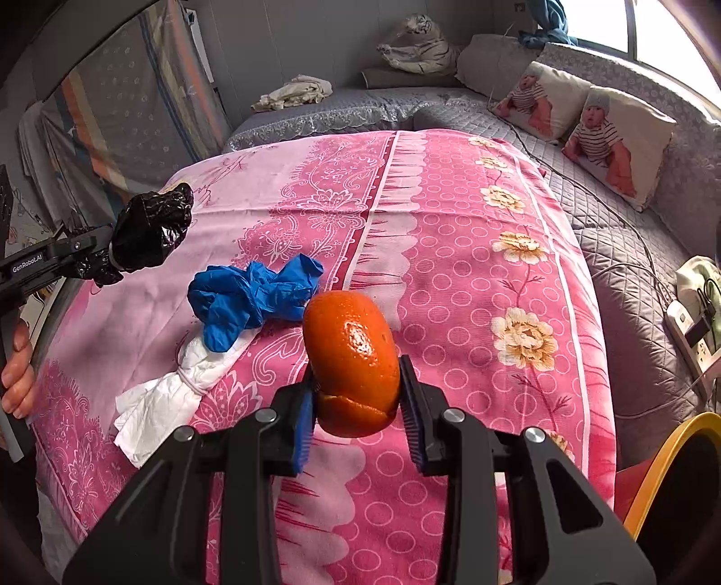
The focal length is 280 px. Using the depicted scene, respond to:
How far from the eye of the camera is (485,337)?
166 millimetres

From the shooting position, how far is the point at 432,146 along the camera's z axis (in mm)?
355

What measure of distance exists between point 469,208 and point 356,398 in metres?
0.23

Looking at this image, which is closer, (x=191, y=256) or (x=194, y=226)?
(x=191, y=256)

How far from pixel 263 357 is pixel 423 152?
1.077ft

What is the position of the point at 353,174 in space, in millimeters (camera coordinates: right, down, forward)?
(-9, -150, 332)

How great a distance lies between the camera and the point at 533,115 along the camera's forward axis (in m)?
0.76

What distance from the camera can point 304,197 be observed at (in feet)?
1.05

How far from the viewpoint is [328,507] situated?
0.380 ft

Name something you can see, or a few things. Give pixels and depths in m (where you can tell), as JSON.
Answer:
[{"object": "bedspread", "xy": [451, 270], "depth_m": 0.206}, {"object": "orange peel", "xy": [354, 360], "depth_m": 0.094}, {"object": "white tissue", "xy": [162, 405], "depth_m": 0.136}, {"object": "blue disposable glove", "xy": [253, 302], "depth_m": 0.176}, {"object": "yellow-rimmed bin", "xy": [663, 459]}]

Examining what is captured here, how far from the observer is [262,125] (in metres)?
1.13

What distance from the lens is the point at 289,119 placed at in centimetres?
112.3

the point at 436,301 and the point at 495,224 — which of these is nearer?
the point at 436,301

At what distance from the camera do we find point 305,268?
8.40 inches

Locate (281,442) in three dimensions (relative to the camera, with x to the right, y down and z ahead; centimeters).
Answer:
(-2.3, 4.4, 7.1)

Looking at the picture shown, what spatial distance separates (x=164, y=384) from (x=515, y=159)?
47.4 cm

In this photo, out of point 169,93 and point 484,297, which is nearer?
point 484,297

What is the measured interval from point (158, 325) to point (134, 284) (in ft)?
0.37
